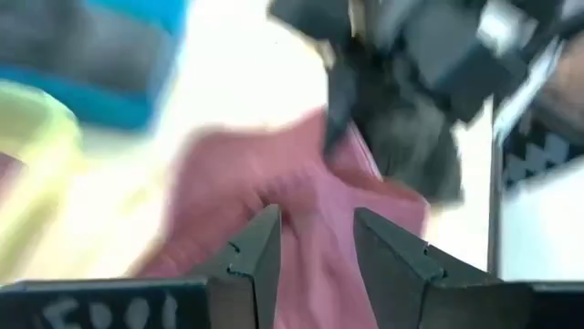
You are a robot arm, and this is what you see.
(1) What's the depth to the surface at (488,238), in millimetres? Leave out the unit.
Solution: 382
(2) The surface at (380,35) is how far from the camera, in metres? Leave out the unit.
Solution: 0.189
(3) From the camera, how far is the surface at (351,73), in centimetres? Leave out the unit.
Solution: 20.4
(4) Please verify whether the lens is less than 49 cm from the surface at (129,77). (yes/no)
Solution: yes
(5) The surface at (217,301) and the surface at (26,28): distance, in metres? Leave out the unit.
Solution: 0.422
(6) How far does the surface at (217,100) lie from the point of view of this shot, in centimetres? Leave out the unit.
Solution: 35.1
